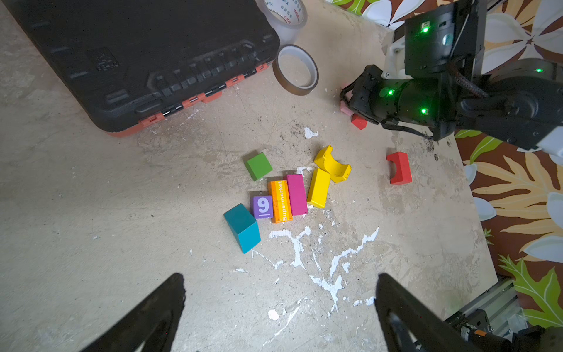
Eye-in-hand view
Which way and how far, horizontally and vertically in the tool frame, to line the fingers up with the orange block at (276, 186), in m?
left by 0.003 meters, down by 0.062 meters
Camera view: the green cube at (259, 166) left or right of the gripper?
left
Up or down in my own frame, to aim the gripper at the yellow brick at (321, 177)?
down
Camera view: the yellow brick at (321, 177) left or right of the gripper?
right
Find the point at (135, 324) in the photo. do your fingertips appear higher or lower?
higher
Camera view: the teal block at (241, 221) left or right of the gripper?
left
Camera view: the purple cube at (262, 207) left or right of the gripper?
left
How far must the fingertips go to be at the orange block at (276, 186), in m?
0.208 meters
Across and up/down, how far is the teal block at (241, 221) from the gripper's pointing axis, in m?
left by 0.049 meters, down by 0.081 meters
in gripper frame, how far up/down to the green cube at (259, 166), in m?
down by 0.035 meters
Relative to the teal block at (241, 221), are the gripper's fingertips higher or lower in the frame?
lower
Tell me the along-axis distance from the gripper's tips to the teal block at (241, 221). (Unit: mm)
145 millimeters
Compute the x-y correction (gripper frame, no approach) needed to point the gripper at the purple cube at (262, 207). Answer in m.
left by 0.022 meters, down by 0.077 meters
